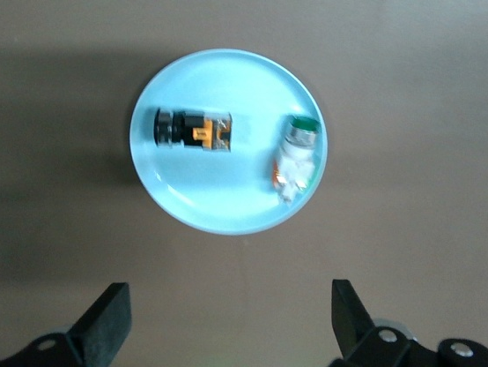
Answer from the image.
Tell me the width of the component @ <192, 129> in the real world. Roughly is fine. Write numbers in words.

Three centimetres.

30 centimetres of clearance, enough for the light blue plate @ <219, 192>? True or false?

True.

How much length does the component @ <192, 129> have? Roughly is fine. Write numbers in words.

Seven centimetres.

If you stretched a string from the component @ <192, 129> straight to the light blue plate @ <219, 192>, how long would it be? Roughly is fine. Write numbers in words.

Nine centimetres.

